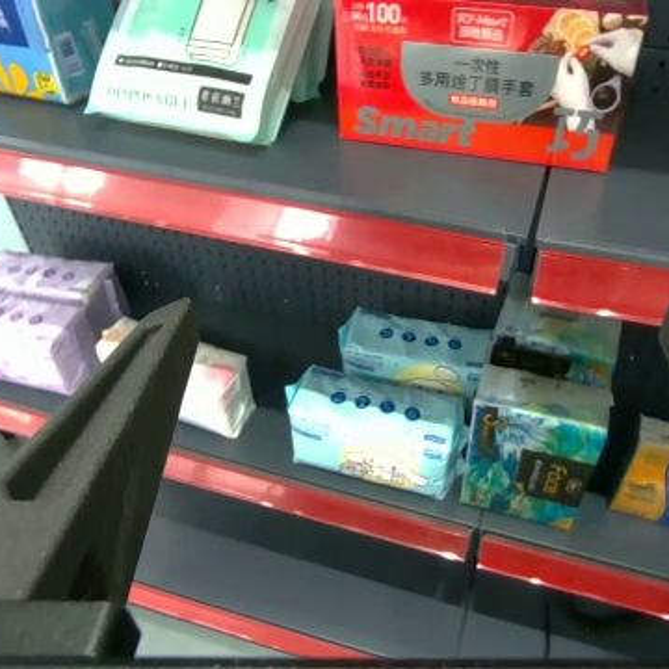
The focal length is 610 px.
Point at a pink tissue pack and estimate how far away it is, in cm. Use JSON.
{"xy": [10, 337], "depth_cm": 77.0}
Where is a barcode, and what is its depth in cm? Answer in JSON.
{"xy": [64, 43], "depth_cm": 55.5}
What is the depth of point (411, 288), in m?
0.804
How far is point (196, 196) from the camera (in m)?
0.481
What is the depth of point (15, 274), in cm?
84.9
